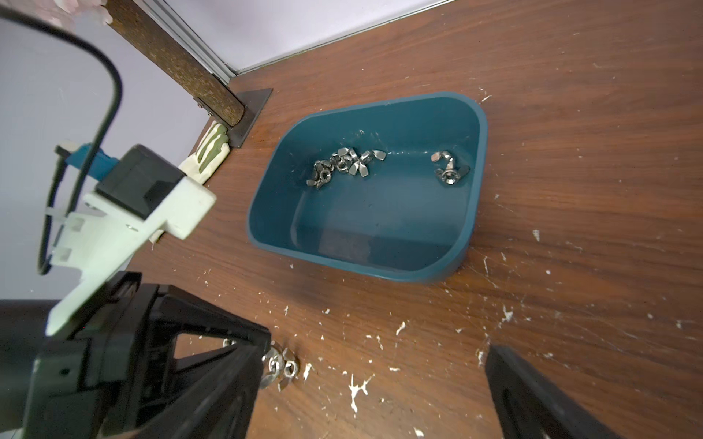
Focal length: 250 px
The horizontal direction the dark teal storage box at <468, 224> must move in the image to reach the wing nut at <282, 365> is left.
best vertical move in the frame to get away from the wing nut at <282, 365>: up
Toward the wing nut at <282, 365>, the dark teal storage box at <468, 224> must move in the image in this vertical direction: down.
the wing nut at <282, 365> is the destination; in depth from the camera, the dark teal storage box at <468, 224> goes farther
